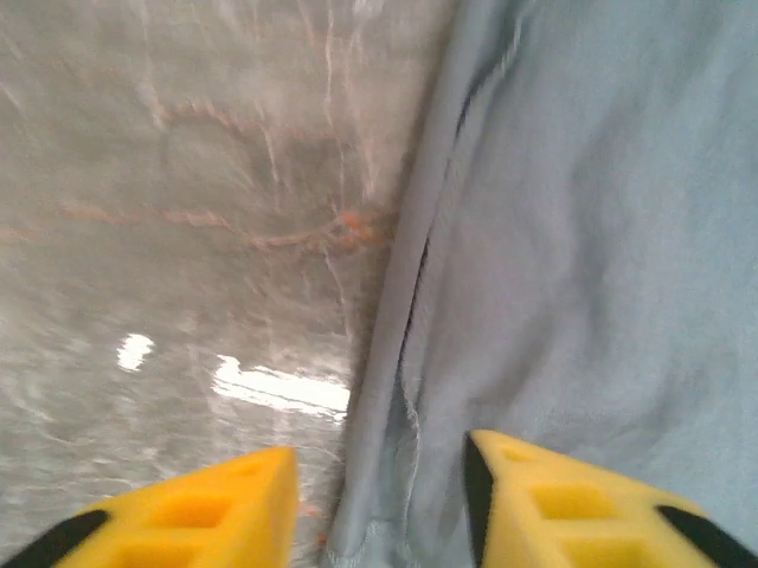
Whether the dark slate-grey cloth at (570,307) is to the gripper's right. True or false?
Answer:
true
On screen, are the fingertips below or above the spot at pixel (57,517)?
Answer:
above
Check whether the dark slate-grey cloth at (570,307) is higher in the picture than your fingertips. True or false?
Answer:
true
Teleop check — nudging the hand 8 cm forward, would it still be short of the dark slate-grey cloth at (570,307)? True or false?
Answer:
false
